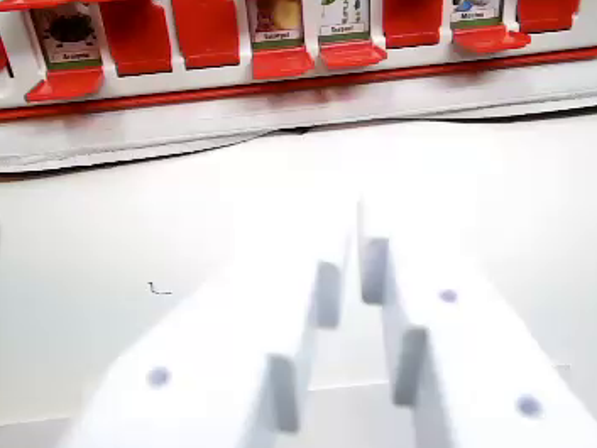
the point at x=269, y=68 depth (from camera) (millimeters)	259
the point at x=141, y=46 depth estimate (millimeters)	260
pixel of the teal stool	not found
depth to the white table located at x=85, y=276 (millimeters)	280
